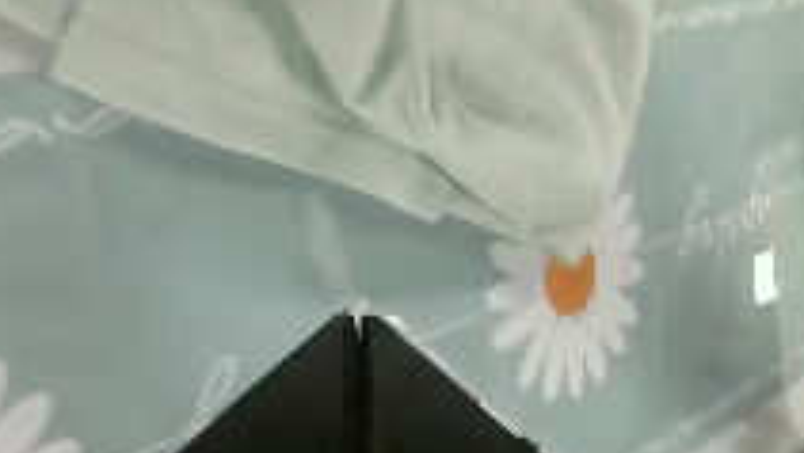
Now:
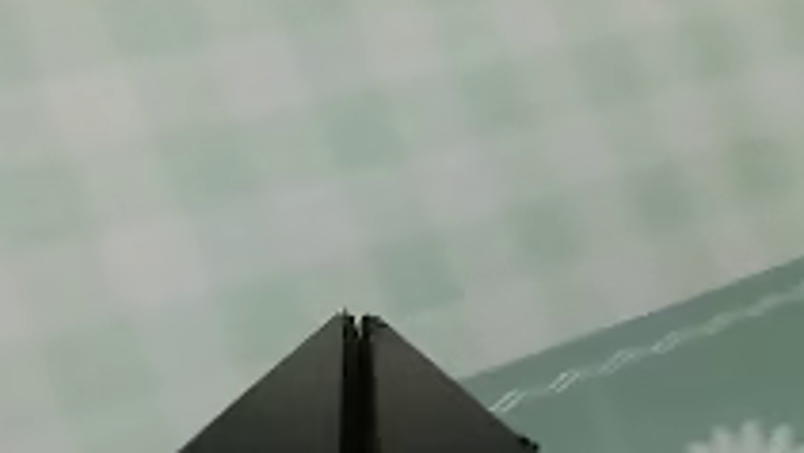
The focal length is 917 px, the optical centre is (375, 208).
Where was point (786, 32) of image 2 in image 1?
out of view
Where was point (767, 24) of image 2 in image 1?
out of view
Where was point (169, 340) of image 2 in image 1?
out of view
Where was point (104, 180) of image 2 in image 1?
out of view
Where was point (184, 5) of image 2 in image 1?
out of view
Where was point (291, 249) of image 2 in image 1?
out of view
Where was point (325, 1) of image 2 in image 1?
out of view
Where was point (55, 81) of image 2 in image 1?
out of view
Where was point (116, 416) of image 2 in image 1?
out of view
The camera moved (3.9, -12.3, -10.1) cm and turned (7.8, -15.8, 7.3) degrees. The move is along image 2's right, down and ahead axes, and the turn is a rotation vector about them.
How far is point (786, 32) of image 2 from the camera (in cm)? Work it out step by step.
Match in image 1: out of view, so can't triangulate
Depth by eye ≈ 58.5 cm
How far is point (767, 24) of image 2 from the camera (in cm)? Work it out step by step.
Match in image 1: out of view, so can't triangulate
Depth by eye ≈ 58.2 cm
